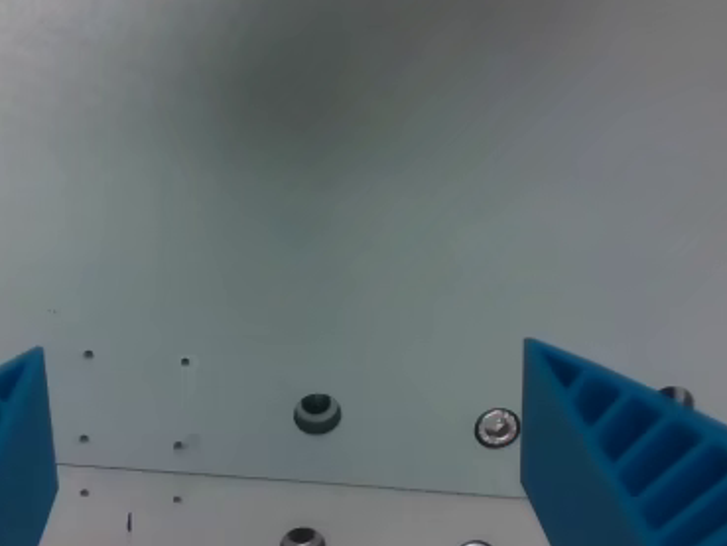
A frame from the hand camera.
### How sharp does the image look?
Slightly soft and grainy

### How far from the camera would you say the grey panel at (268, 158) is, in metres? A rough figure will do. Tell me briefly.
Roughly 0.47 m from the viewpoint.

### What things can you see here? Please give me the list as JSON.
["pale grey flat surface", "blue gripper fingers", "small dark holes", "larger round recesses", "silver bolt head", "thin seam line"]

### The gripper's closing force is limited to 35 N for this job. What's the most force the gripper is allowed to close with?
35 N

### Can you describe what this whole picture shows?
A smooth, pale grey surface fills most of the view, with a thin seam near the bottom and a number of small dark holes, larger round recesses and a bolt head. Blue ribbed gripper fingers poke in at the lower left and lower right. Nothing is being held between them.

